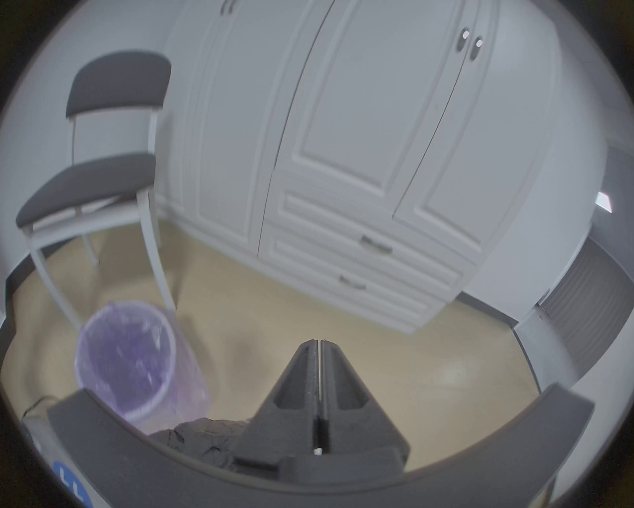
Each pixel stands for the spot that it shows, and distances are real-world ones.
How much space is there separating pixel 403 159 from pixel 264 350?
2.299ft

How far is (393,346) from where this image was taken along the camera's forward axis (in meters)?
0.647

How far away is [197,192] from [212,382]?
71.3cm

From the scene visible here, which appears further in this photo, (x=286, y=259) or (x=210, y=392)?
(x=286, y=259)

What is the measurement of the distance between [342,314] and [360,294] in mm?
130

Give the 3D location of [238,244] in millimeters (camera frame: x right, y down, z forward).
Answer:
(-340, -44, 706)

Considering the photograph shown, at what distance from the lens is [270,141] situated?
461mm

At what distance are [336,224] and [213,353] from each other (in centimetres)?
55.9

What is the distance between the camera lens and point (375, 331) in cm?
69.0

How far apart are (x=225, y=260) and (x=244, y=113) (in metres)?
0.604

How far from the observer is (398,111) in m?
0.340

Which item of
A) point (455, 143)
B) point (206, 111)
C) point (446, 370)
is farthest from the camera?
point (446, 370)

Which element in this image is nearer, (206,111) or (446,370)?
(206,111)

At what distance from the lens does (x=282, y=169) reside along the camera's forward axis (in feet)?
1.633

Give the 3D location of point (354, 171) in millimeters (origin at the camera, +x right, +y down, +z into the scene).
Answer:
(109, -236, 452)

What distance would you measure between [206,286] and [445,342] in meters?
1.211

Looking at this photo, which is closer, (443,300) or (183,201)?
(443,300)

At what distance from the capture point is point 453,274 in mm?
512

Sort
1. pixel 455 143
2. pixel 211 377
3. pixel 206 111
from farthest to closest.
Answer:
pixel 206 111
pixel 211 377
pixel 455 143

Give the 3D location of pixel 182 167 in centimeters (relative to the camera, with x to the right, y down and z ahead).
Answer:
(-58.4, -38.1, 57.8)

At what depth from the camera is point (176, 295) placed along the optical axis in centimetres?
51.2

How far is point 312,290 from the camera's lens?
28.64 inches

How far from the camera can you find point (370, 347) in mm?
618
